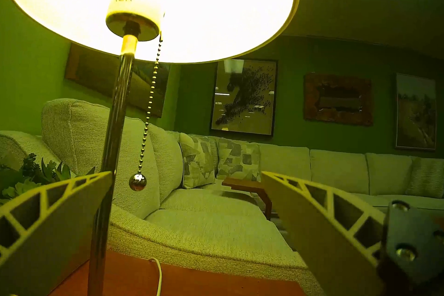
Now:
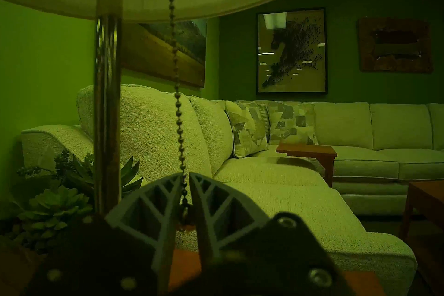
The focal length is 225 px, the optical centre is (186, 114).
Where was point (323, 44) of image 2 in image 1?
[273, 92]
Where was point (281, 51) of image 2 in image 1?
[236, 94]
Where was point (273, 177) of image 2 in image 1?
[217, 207]
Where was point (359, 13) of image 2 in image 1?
[307, 69]
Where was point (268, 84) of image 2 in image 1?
[220, 122]
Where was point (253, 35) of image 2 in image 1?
[211, 75]
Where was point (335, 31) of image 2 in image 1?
[284, 82]
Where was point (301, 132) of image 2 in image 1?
[247, 169]
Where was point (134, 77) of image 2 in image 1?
[94, 97]
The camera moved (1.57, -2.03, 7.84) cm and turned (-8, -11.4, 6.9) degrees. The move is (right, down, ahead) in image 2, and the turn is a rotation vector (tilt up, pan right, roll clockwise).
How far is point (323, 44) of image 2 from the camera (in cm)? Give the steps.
Match in image 1: (273, 92)
Lens distortion: too large to triangulate
Depth by eye ≈ 235.7 cm
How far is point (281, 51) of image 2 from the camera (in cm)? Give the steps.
Match in image 1: (236, 94)
Lens distortion: small
Without the rotation = (236, 94) rotated by (8, 11.4, -6.9) degrees = (283, 50)
Parallax in x = 283 - 281 = 2 px, too small to triangulate
Depth by eye ≈ 253.2 cm
